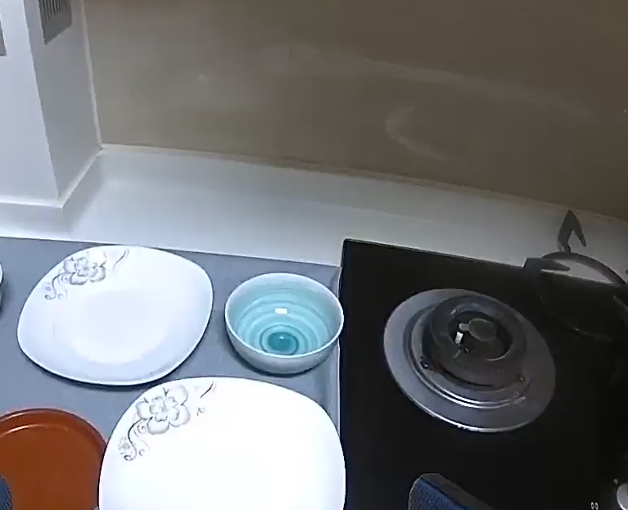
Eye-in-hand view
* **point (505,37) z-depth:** 71.9 cm.
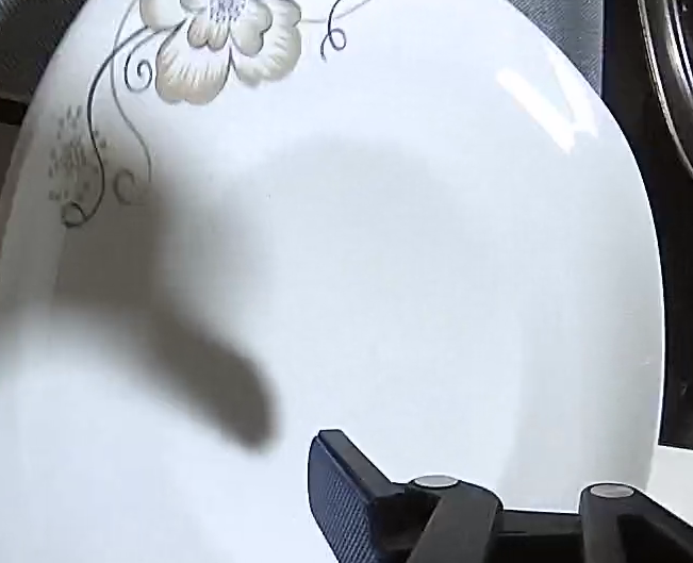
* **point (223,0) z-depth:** 16.6 cm.
